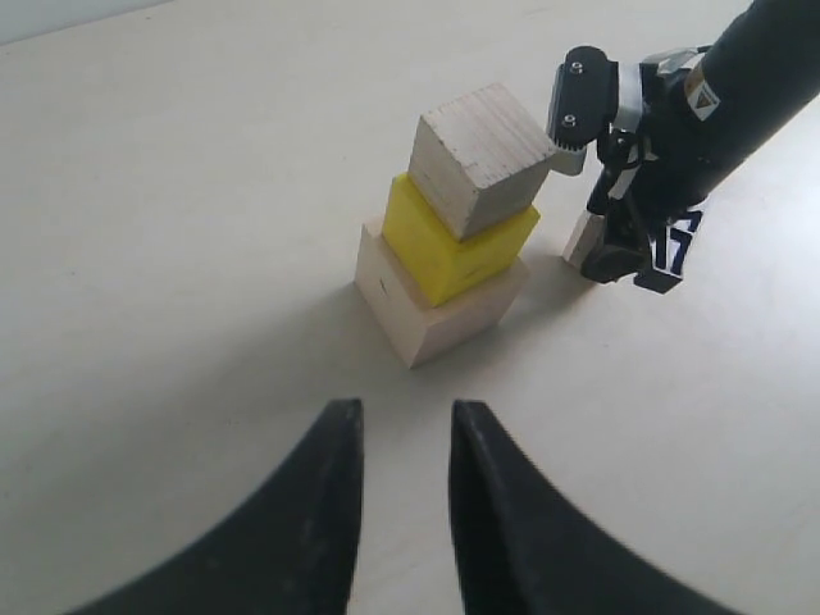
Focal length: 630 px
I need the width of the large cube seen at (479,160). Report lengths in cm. 6.8 cm.
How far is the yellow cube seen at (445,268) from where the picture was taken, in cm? 33.8 cm.
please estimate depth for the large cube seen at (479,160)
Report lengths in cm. 29.2 cm.
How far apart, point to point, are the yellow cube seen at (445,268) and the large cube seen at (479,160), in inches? 2.7 in.
